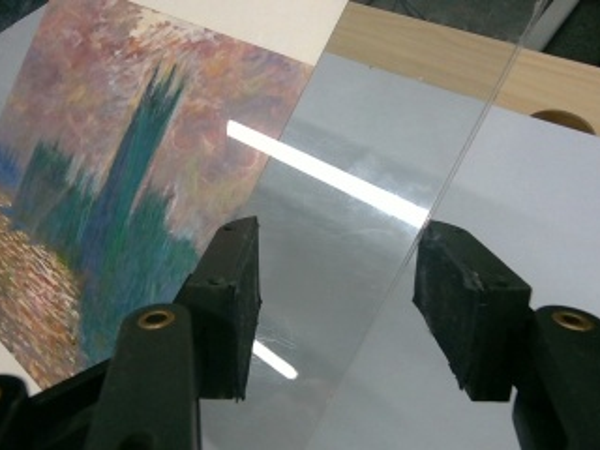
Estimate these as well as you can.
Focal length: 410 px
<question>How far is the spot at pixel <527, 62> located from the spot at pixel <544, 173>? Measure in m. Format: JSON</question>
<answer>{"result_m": 0.132}</answer>
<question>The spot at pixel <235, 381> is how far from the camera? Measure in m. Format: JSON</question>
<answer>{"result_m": 0.081}</answer>
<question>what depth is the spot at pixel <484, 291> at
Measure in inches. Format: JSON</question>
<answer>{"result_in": 2.8}</answer>
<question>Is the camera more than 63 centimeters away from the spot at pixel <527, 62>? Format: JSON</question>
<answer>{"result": false}</answer>
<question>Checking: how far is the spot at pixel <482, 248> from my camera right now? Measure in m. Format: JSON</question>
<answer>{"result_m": 0.088}</answer>
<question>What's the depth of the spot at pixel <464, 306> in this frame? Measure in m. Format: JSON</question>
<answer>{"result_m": 0.078}</answer>
